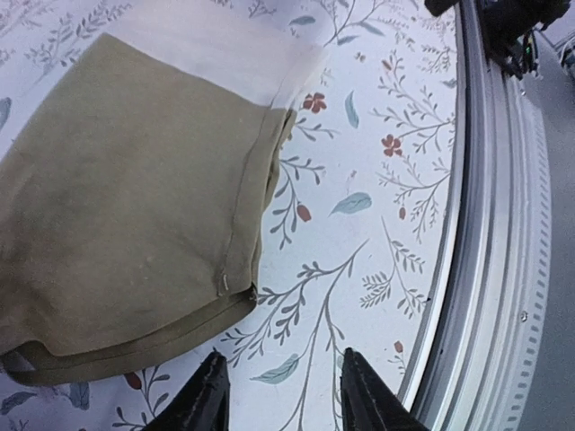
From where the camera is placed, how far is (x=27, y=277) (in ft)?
0.396

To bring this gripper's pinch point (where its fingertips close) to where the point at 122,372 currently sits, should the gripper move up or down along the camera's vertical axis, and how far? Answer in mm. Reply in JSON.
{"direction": "down", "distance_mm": 31}

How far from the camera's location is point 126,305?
13.7cm

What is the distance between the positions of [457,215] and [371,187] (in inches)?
3.23

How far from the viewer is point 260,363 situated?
0.489 feet

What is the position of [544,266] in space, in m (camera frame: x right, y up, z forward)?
(0.261, -0.056, 0.229)

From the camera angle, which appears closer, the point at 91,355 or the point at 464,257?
the point at 91,355

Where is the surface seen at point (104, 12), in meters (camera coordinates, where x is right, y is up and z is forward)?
(-0.138, 0.153, 0.173)

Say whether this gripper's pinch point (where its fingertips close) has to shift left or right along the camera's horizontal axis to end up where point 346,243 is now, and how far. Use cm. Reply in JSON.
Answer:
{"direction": "right", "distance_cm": 3.6}

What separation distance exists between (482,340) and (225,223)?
8.29 inches

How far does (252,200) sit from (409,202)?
110 mm

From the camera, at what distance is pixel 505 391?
0.184 m

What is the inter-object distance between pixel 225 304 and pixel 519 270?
0.251m

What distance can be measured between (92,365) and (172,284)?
0.209ft

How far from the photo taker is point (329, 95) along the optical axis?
0.202 m

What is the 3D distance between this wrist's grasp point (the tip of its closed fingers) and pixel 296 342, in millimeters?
66

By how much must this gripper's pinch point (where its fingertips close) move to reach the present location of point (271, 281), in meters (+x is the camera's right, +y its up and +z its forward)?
(-0.007, 0.014, 0.068)

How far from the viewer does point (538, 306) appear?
0.705ft

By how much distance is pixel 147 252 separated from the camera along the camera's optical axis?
14.7 centimetres

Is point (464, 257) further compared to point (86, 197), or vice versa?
point (464, 257)

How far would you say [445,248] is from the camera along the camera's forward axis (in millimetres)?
199

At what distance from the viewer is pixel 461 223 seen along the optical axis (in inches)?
8.41

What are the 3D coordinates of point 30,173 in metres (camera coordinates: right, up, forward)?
(-0.148, 0.022, 0.135)

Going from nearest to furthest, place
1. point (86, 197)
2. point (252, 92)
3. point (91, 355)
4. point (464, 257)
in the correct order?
point (91, 355), point (86, 197), point (252, 92), point (464, 257)

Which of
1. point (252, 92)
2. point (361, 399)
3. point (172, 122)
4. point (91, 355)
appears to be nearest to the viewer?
point (361, 399)

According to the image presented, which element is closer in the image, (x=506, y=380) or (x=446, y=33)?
(x=506, y=380)

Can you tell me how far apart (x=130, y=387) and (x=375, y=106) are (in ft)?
0.787
